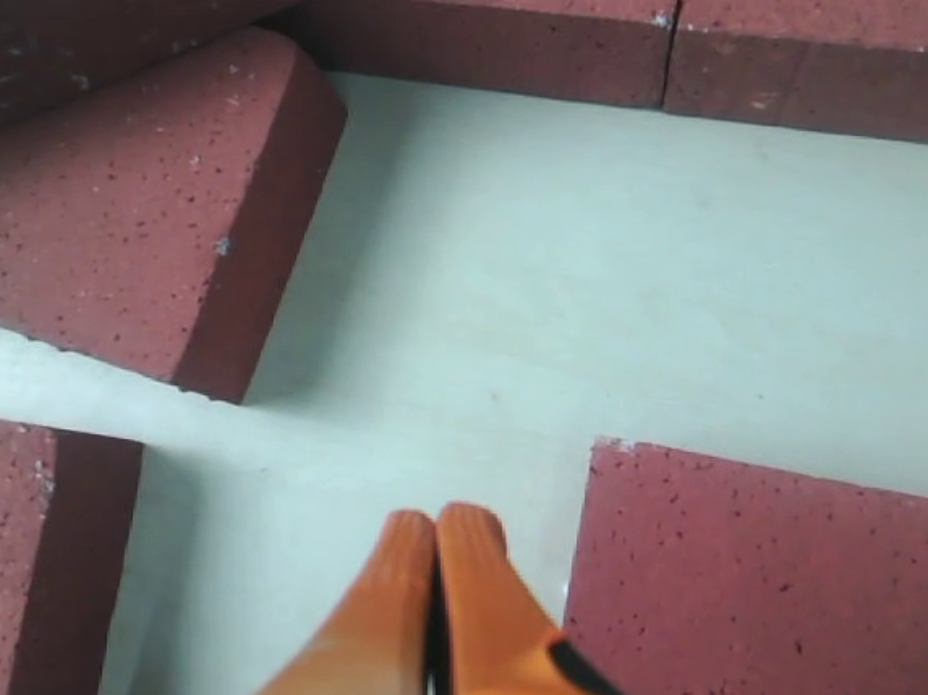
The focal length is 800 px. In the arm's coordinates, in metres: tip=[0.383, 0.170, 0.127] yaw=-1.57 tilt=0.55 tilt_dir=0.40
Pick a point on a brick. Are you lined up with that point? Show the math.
Brick: pixel (133, 234)
Going straight down, the gripper lands at: (535, 518)
Offset right in the image ≈ -0.124 m
Offset up in the image ≈ 0.088 m
Image right, in the arm's axes = (cos(yaw), sin(yaw)) = (cos(-1.57), sin(-1.57)) = (0.001, -1.000)
Image up, in the arm's axes = (-sin(yaw), cos(yaw)) = (1.000, 0.001)
Move = offset right * image right + offset up * image up = -0.124 * (0.001, -1.000) + 0.088 * (1.000, 0.001) = (0.088, 0.124) m
Goal = tip + move = (0.383, 0.170) + (0.088, 0.124) = (0.471, 0.294) m
Length of the move = sqrt(0.088^2 + 0.124^2) = 0.152 m
Lined up (within 0.02 m)? 0.152 >= 0.02, so no
